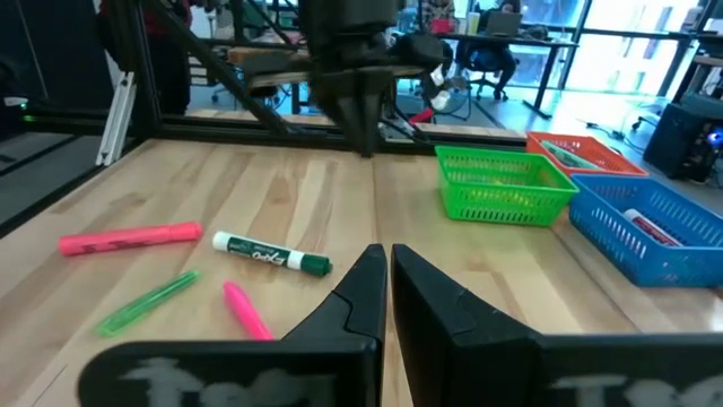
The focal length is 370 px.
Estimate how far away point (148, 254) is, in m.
0.349
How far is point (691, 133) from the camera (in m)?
2.607
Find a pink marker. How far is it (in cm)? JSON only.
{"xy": [237, 299], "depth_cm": 29.5}
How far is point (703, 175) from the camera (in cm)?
269.4
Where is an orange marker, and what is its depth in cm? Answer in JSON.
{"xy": [84, 243], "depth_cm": 33.6}
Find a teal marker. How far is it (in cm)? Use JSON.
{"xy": [282, 256], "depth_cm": 34.0}
